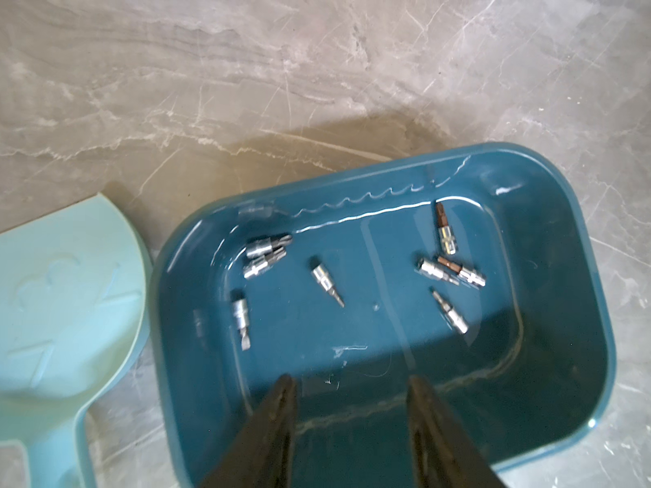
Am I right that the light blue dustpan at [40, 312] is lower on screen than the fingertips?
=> no
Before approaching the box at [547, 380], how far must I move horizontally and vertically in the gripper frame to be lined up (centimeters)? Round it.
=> 13 cm right, 8 cm down
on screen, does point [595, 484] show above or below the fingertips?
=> below
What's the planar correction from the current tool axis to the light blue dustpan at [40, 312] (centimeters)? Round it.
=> 22 cm left, 4 cm down
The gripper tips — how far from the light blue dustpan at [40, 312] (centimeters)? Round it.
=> approx. 24 cm
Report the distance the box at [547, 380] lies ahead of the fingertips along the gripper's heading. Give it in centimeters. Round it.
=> approx. 6 cm
